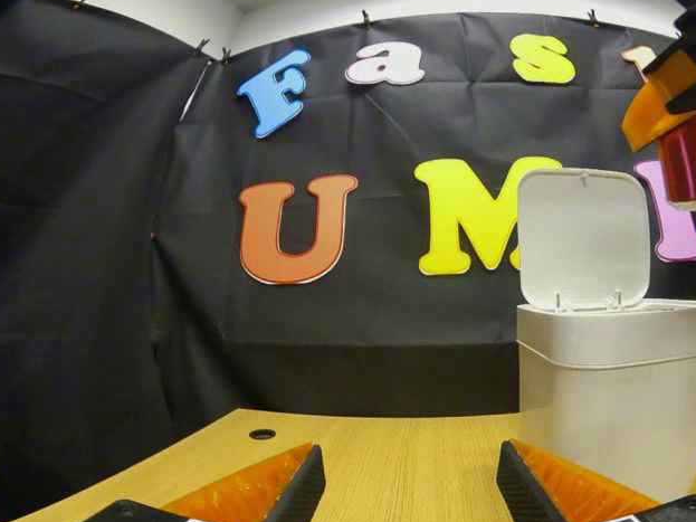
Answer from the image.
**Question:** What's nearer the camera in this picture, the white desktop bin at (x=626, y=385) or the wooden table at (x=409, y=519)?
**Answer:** the white desktop bin

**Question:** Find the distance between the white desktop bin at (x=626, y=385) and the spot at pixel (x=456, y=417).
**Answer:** 481 millimeters

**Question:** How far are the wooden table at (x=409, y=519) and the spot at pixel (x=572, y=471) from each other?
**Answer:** 319 millimeters

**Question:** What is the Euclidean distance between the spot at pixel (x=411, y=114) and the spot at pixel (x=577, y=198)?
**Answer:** 560 millimeters

